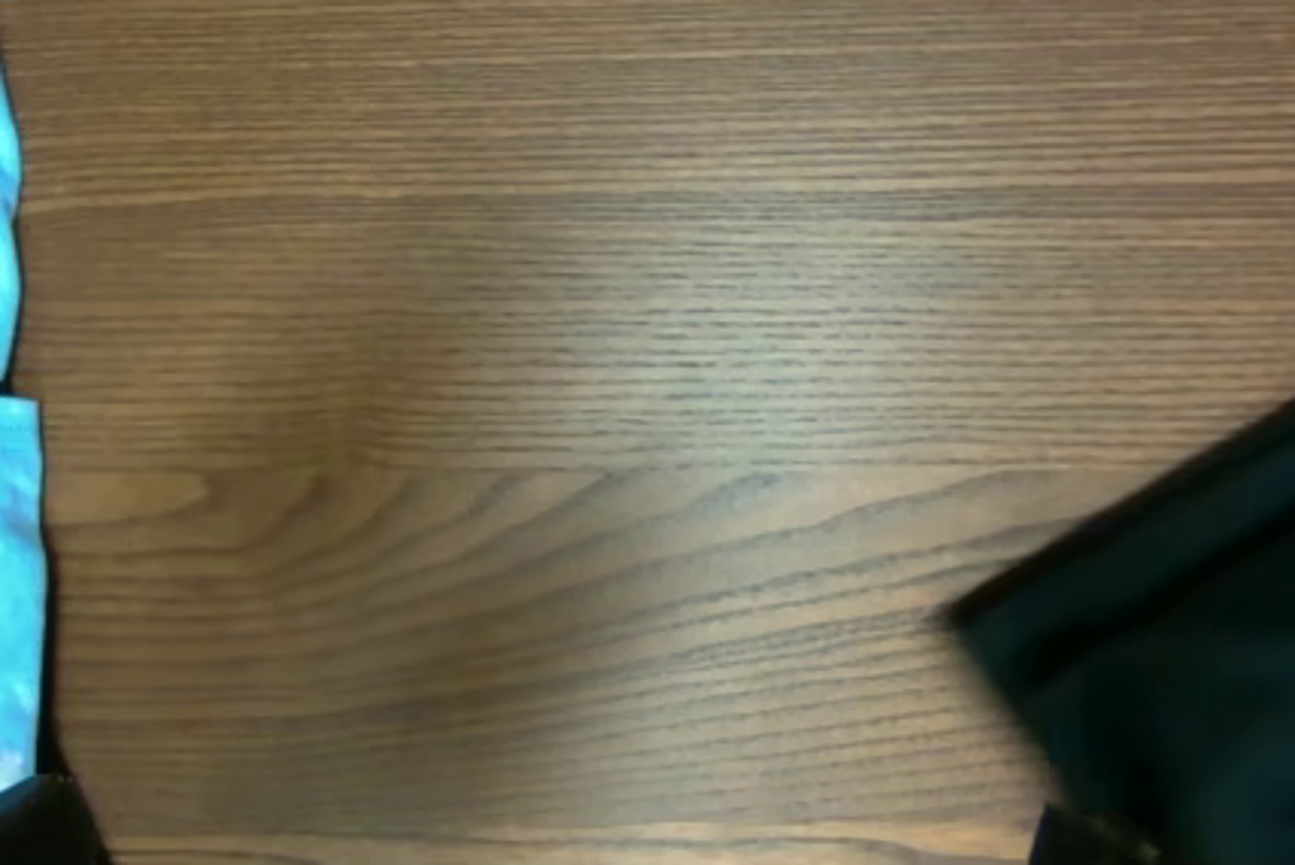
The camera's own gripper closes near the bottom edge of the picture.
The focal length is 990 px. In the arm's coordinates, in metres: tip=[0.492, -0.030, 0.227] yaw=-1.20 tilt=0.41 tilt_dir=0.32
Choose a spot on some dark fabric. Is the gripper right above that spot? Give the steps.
Dark fabric: pixel (1254, 654)
Going straight down, the gripper lands at: (549, 556)
Error right in the image ≈ 0.234 m
Error up in the image ≈ -0.029 m
Image right, in the arm's axes = (cos(yaw), sin(yaw)) = (cos(-1.20), sin(-1.20)) = (0.362, -0.932)
Image up, in the arm's axes = (-sin(yaw), cos(yaw)) = (0.932, 0.362)
Move = error right × image right + error up × image up = 0.234 × (0.362, -0.932) + (-0.029) × (0.932, 0.362) = (0.058, -0.229) m
Target = tip + move = (0.492, -0.030) + (0.058, -0.229) = (0.550, -0.259) m
Distance to move = √(0.058² + (-0.229)²) = 0.236 m
Lined up (within 0.02 m)? 0.236 ≥ 0.02, so no
